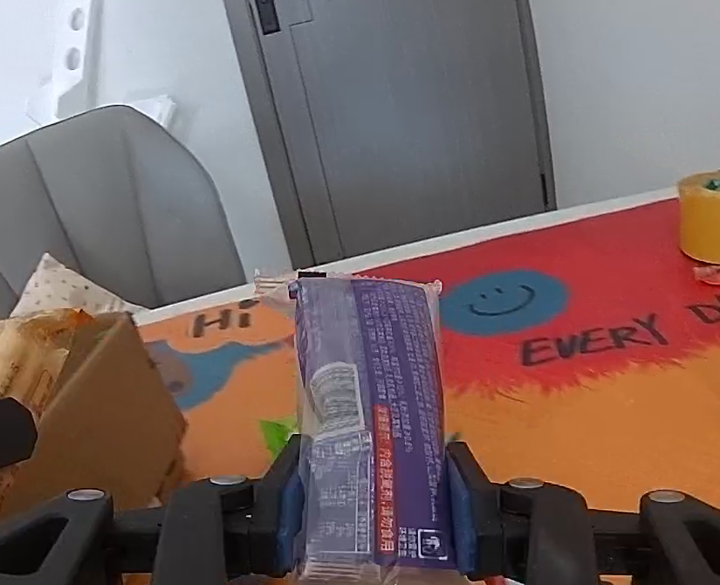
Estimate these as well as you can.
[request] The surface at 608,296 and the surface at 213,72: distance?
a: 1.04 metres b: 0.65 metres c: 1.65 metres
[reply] c
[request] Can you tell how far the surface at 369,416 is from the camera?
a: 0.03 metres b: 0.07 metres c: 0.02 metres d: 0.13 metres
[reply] d
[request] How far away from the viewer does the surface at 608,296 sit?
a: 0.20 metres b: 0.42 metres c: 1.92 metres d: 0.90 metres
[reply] b
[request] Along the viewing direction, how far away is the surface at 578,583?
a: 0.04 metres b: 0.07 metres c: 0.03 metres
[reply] b
